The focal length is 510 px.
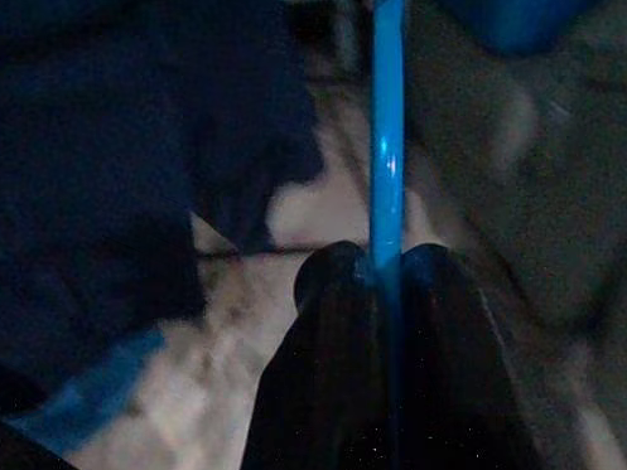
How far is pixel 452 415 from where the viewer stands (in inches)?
2.33

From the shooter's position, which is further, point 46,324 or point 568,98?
point 568,98

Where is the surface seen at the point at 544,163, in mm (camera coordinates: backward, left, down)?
(-737, -340, -106)

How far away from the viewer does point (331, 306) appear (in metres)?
0.071

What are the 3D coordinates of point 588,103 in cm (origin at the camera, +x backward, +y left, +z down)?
(-63.2, -34.8, -16.6)

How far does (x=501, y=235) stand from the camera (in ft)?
2.979

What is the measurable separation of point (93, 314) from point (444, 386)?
476 mm

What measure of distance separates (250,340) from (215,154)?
459 mm

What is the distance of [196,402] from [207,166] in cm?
45.8

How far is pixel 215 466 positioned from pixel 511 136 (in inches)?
25.74

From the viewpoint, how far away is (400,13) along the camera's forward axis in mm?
91

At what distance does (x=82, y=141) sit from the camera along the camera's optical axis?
0.417 metres

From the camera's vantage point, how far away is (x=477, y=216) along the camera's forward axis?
3.172 feet

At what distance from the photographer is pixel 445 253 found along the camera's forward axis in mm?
88

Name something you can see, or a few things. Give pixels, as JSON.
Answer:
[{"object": "blue hanger", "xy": [385, 144]}]

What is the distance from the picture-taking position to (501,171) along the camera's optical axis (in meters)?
0.783

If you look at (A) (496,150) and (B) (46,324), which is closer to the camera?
(B) (46,324)
